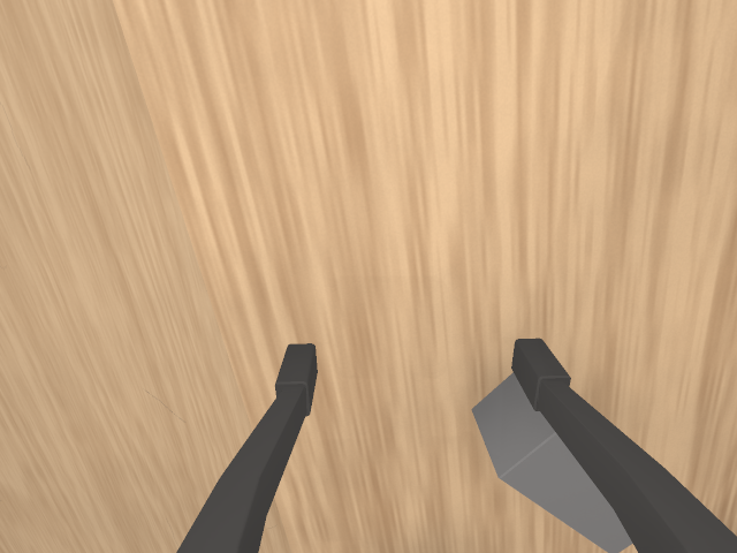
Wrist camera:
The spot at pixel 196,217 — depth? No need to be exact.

14 centimetres

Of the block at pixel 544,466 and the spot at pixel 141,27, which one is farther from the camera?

the block at pixel 544,466

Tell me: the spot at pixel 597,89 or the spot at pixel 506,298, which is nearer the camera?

the spot at pixel 597,89

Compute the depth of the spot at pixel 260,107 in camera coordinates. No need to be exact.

13 centimetres

